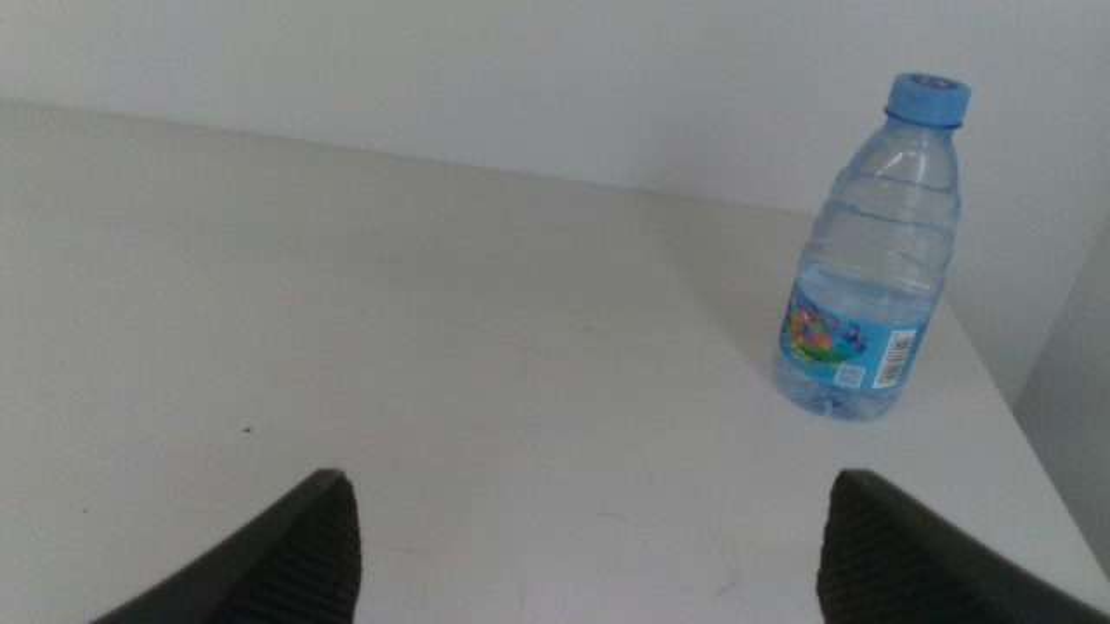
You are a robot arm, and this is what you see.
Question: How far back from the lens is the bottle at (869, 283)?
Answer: That's 362 mm.

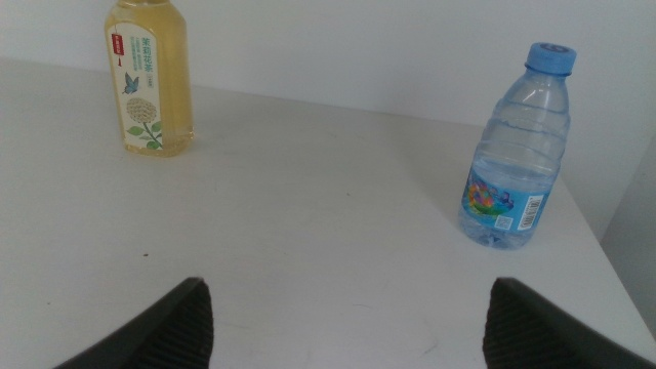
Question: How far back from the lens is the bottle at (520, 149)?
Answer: That's 354 mm.

